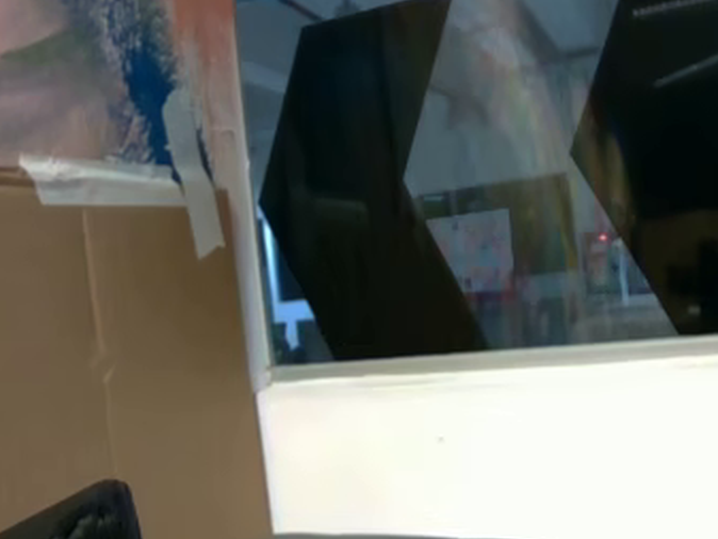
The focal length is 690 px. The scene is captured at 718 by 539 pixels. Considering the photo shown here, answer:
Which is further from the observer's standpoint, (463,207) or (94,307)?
(463,207)

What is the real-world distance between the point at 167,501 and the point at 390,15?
0.588 metres

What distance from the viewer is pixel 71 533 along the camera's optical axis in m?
0.090

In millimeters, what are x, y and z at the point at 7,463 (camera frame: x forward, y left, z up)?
(596, 277, -155)

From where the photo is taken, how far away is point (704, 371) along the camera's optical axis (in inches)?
25.48

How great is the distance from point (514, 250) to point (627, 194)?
5.43 inches

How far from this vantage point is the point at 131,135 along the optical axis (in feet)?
2.467

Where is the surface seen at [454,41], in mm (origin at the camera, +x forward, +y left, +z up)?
(782, -111, 260)

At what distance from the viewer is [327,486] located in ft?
2.824

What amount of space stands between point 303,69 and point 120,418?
45.7 centimetres

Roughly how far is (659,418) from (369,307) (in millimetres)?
360

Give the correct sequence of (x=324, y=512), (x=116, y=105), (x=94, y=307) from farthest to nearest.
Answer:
(x=324, y=512) → (x=116, y=105) → (x=94, y=307)

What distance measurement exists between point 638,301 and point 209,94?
1.822 ft

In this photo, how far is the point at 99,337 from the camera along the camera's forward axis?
26.99 inches

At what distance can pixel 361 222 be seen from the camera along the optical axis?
0.854m

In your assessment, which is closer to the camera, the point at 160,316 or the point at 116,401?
the point at 116,401

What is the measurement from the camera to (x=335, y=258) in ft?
2.861

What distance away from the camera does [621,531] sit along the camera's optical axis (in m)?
0.693

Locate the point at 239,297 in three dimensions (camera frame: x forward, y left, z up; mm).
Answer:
(871, 140, -34)

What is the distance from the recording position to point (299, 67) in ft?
2.883

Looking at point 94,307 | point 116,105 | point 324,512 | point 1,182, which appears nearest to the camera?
point 1,182

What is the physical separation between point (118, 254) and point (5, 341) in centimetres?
14.2

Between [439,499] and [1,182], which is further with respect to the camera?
[439,499]
